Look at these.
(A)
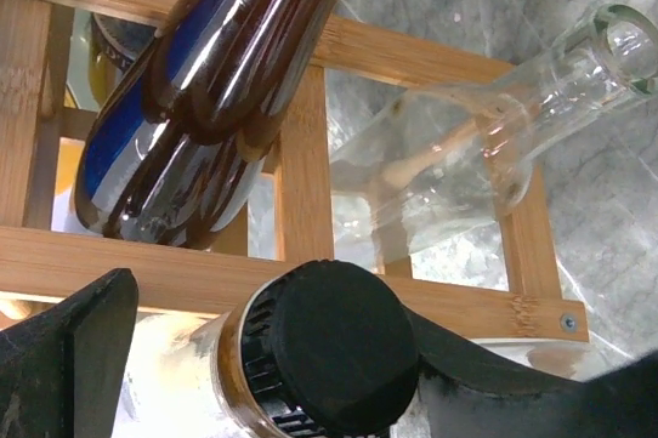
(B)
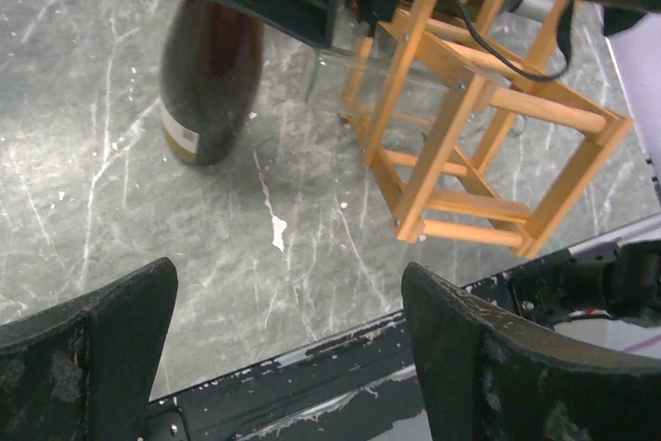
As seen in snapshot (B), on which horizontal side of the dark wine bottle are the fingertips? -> Right
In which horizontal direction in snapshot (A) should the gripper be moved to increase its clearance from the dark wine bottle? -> Right
